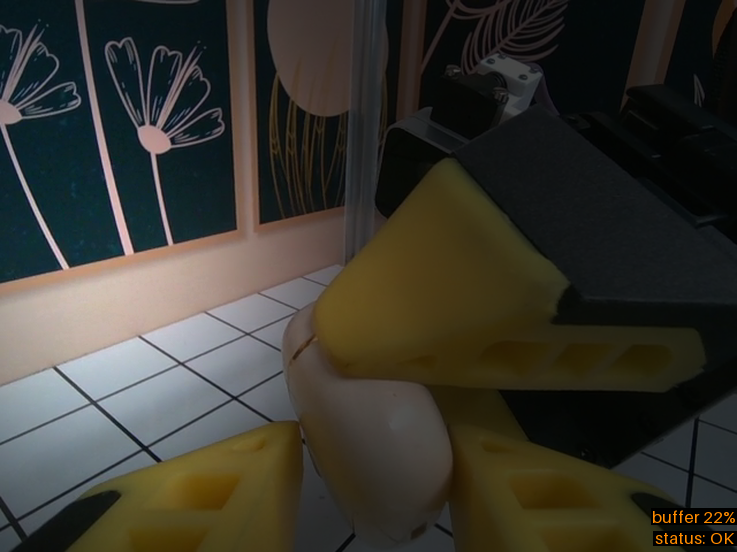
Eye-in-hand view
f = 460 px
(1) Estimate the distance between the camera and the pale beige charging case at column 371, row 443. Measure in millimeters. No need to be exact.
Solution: 71
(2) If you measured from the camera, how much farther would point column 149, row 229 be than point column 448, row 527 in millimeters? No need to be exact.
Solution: 221
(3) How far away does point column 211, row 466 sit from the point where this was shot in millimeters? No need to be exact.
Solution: 69
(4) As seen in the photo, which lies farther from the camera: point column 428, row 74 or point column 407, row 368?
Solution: point column 428, row 74
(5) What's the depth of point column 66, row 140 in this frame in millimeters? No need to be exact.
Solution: 473
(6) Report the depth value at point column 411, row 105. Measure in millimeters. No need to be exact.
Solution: 778
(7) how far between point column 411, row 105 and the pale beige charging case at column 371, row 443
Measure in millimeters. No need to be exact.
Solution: 781
